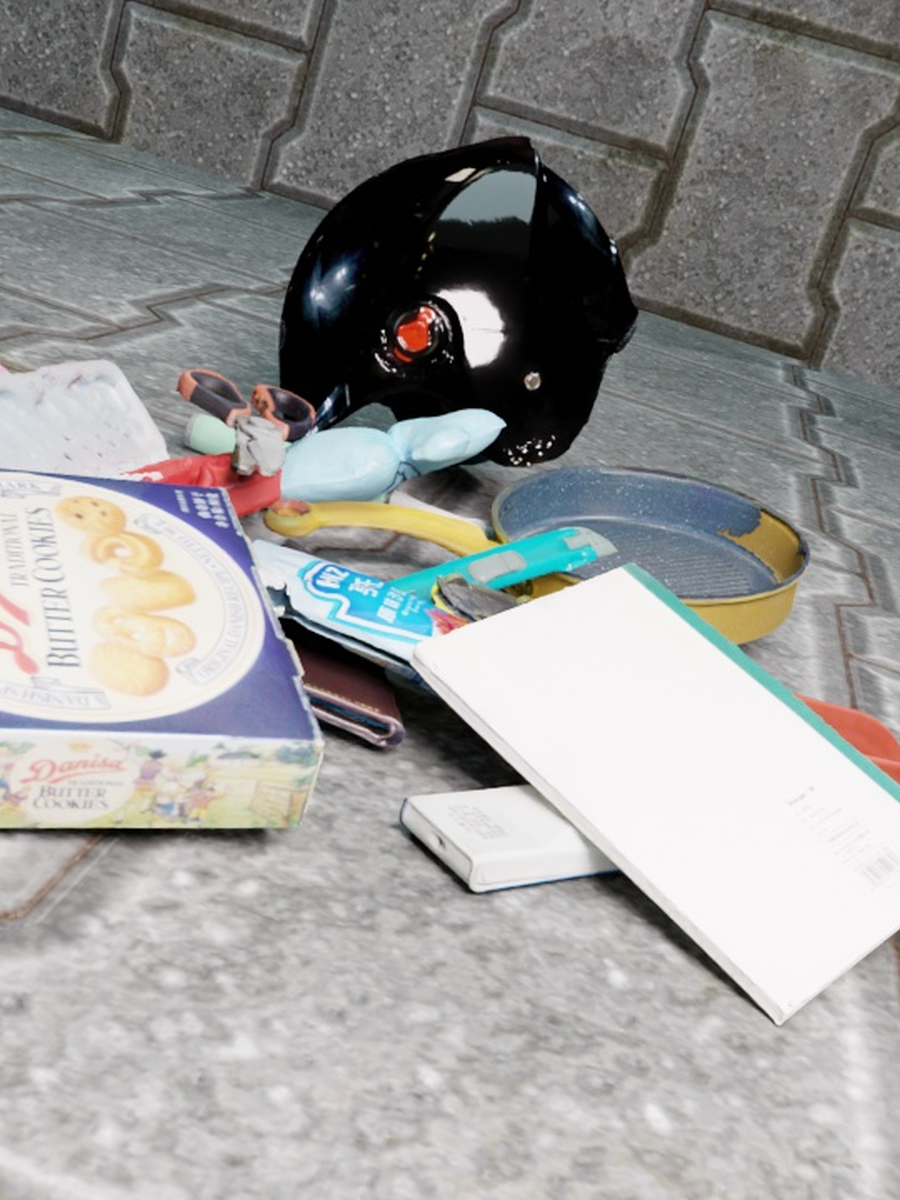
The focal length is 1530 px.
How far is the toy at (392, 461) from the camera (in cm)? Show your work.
Edges: (282, 472), (494, 441)
Real size parallel to the image plane ≈ 13.3 cm
Size in the image = √((494 - 282)² + (472 - 441)²) = 214 px
Distance from the camera = focal length · real size / size in the image = 1530 · 13.3 / 214 = 95.1 cm
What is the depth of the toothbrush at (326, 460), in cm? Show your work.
Edges: (187, 441), (498, 437)
Real size parallel to the image plane ≈ 21.0 cm
Size in the image = √((498 - 187)² + (441 - 437)²) = 311 px
Distance from the camera = focal length · real size / size in the image = 1530 · 21.0 / 311 = 103.3 cm
